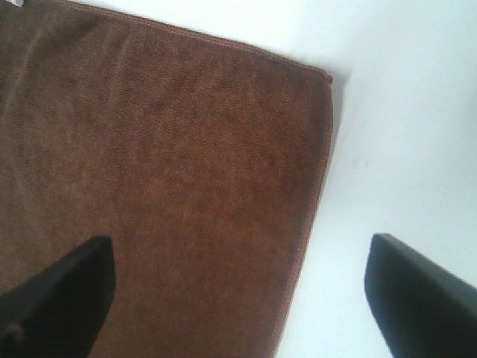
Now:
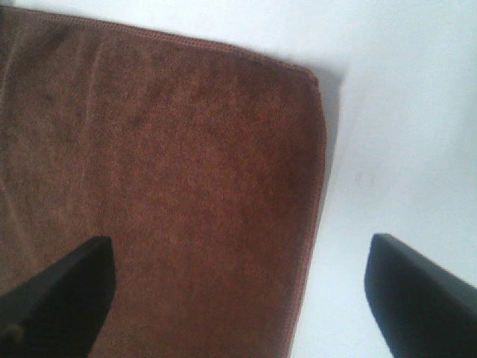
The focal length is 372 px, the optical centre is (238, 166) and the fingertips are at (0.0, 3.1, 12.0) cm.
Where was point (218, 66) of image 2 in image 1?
[239, 63]
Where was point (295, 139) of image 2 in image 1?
[304, 127]
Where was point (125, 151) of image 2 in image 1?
[145, 133]
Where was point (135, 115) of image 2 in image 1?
[157, 101]
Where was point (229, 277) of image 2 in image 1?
[237, 246]
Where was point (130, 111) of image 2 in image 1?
[153, 97]
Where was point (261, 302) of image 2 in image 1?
[266, 268]
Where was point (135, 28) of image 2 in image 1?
[164, 24]
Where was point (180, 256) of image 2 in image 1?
[192, 227]
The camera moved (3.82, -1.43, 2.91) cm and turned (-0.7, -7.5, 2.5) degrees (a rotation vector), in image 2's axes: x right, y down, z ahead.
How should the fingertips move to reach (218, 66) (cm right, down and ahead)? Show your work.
In image 1: (239, 63)
Lens distortion: small
Corrected for the turn = (239, 63) rotated by (0.7, 7.5, -2.5) degrees = (283, 56)
Shift in x = 283 - 218 = 65 px
Pixels from centre = 283 - 238 = 45 px
Depth = (focal length * move right - pixels from centre * move ahead) / shift = (372 * 3.82 - 45 * 2.91) / 65 = (1421.04 - 130.95) / 65 = 1290.09 / 65 = 19.8 cm
Right of the camera = (x - centre x) * depth / focal length = (218 - 238) * 19.8 / 372 = -1.1 cm
Down from the camera = (y - centre y) * depth / focal length = (66 - 166) * 19.8 / 372 = -5.3 cm
From the fingertips = (right, down, depth) - fingertips = (-1.1, -5.3, 19.8) - (0.0, 3.1, 12.0) = (-1.1, -8.4, 7.8) cm
Between the fingers? no
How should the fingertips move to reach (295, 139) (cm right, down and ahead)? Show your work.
In image 1: (304, 127)
Lens distortion: small
Corrected for the turn = (304, 127) rotated by (0.7, 7.5, -2.5) degrees = (354, 117)
Shift in x = 354 - 295 = 59 px
Pixels from centre = 354 - 238 = 116 px
Depth = (focal length * move right - pixels from centre * move ahead) / shift = (372 * 3.82 - 116 * 2.91) / 59 = (1421.04 - 337.56) / 59 = 1083.48 / 59 = 18.4 cm
Right of the camera = (x - centre x) * depth / focal length = (295 - 238) * 18.4 / 372 = 2.8 cm
Down from the camera = (y - centre y) * depth / focal length = (139 - 166) * 18.4 / 372 = -1.3 cm
From the fingertips = (right, down, depth) - fingertips = (2.8, -1.3, 18.4) - (0.0, 3.1, 12.0) = (2.8, -4.4, 6.4) cm
Between the fingers? no
